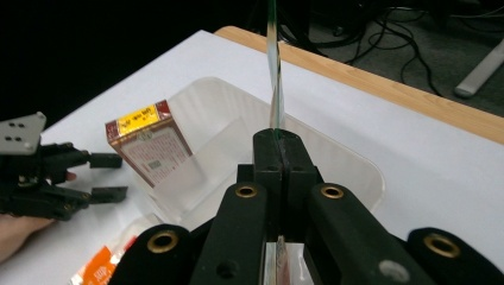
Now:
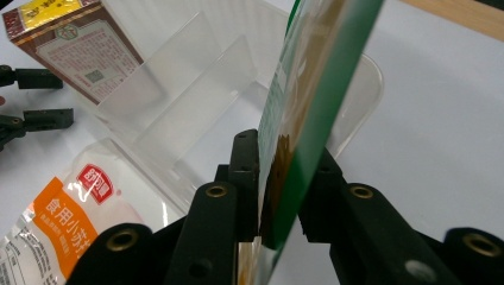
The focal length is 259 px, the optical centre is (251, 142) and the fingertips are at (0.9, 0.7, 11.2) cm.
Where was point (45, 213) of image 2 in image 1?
[92, 279]
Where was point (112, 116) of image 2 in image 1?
[161, 196]
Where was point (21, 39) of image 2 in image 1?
[115, 141]
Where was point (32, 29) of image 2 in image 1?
[124, 134]
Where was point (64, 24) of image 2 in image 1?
[145, 131]
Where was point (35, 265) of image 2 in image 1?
out of view
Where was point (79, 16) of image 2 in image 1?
[155, 125]
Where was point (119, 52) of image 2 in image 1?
[176, 148]
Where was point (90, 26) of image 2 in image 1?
[161, 131]
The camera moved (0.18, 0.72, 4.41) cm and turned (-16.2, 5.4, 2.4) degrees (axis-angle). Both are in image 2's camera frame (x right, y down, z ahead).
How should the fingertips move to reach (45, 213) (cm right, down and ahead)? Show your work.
Match in image 1: (92, 279)
Lens distortion: small
With the camera's turn undone = (92, 279) rotated by (16.2, -5.4, -2.4) degrees = (80, 207)
Disparity in x = 80 − 45 = 35 px
Pixels from centre = 80 − 251 = -171 px
Depth = (focal length × move right − pixels from centre × move ahead) ÷ disparity = (259 × 0.18 − (-171) × 4.41) ÷ 35 = (46.62 − (-754.11)) ÷ 35 = 800.73 ÷ 35 = 22.9 cm
Right of the camera ≈ -18.4 cm
Down from the camera ≈ 6.3 cm
Offset = (right, down, depth) − fingertips = (-18.4, 6.3, 22.9) − (0.9, 0.7, 11.2) = (-19.3, 5.6, 11.7) cm
If I closed now, would that point be between the fingertips? no
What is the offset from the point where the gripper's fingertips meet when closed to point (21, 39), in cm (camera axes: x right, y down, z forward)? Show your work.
Match in image 1: (115, 141)
Lens distortion: small
With the camera's turn undone = (115, 141) rotated by (16.2, -5.4, -2.4) degrees = (74, 70)
Disparity in x = 74 − 21 = 53 px
Pixels from centre = 74 − 251 = -177 px
Depth = (focal length × move right − pixels from centre × move ahead) ÷ disparity = (259 × 0.18 − (-177) × 4.41) ÷ 53 = (46.62 − (-780.57)) ÷ 53 = 827.19 ÷ 53 = 15.6 cm
Right of the camera = (x − centre x) × depth ÷ focal length = (21 − 251) × 15.6 ÷ 259 = -13.9 cm
Down from the camera = (y − centre y) × depth ÷ focal length = (39 − 142) × 15.6 ÷ 259 = -6.2 cm
Offset = (right, down, depth) − fingertips = (-13.9, -6.2, 15.6) − (0.9, 0.7, 11.2) = (-14.8, -6.9, 4.4) cm
If I closed now, would that point be between the fingertips? no
